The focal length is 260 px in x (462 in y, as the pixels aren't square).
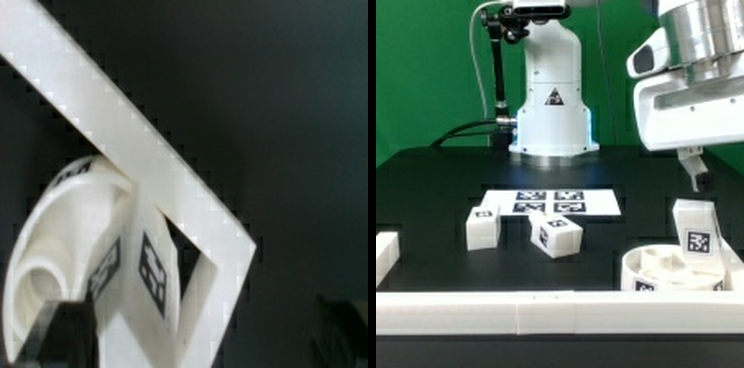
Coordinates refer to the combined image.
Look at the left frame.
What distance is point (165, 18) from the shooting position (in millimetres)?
169

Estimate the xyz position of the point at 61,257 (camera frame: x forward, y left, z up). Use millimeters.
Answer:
(156, 75, -26)

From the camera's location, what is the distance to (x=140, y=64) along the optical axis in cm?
17.0

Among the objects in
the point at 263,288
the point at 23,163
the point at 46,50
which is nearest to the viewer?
the point at 46,50

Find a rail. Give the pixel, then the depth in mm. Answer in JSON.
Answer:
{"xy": [140, 140], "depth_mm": 146}

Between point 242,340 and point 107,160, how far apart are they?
14.2 centimetres

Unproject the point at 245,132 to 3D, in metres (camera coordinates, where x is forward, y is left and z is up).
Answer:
(0.194, -0.044, 0.021)

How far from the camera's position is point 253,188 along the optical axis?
203 millimetres

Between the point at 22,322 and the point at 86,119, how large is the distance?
0.251ft

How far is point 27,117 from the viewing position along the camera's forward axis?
0.517ft

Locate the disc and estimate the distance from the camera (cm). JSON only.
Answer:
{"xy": [58, 239], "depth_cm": 16.3}

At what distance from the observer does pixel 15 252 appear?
139 millimetres

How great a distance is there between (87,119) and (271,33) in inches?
5.19

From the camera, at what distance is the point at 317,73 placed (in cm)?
20.2

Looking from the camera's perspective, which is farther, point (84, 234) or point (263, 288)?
point (263, 288)

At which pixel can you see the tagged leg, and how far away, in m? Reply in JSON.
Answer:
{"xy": [151, 266], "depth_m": 0.122}

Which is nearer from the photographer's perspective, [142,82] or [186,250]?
[142,82]

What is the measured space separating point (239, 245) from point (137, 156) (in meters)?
0.075

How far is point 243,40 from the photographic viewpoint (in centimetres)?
18.4

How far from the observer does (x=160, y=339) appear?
108 mm
